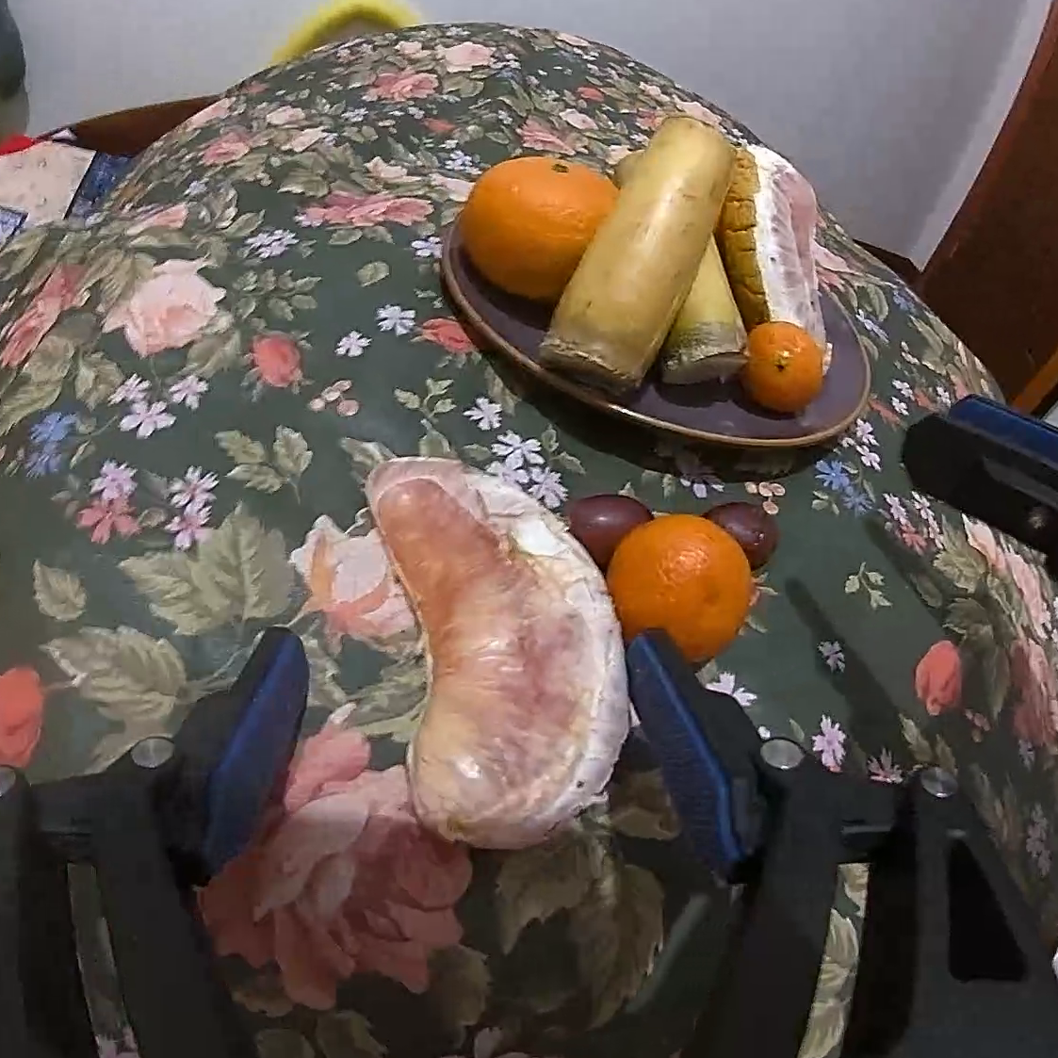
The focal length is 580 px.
1. Is the plate at (716, 410) farther from or closer to the camera than the peeled pomelo segment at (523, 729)? State which.
farther
2. Is the peeled pomelo segment narrow enough for fingers limited to a 79 mm opening?
Yes.
3. If the robot picked up the peeled pomelo segment, which horizontal direction would it need to carry it to reach the plate at (716, 410)?
right
